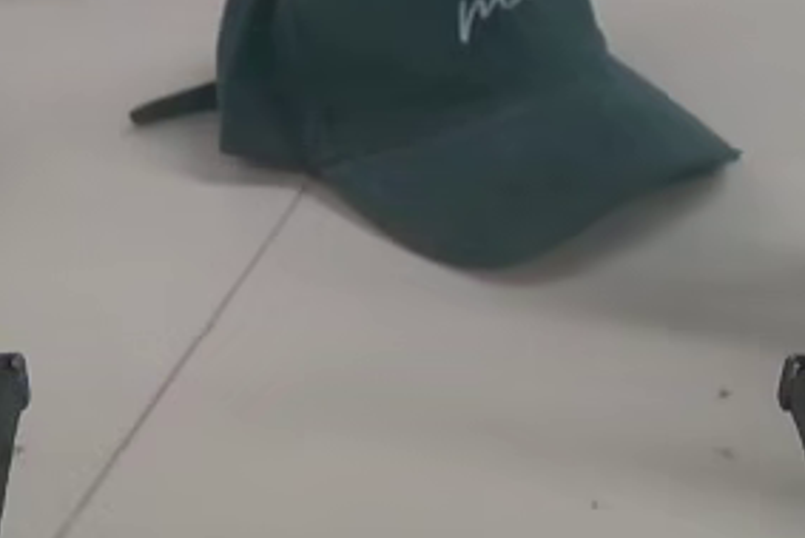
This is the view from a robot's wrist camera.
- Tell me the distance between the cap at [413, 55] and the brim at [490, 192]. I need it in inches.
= 3
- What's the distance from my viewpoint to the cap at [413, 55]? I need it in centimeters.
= 48
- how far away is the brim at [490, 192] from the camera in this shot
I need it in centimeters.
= 45
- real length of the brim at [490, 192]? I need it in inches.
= 5
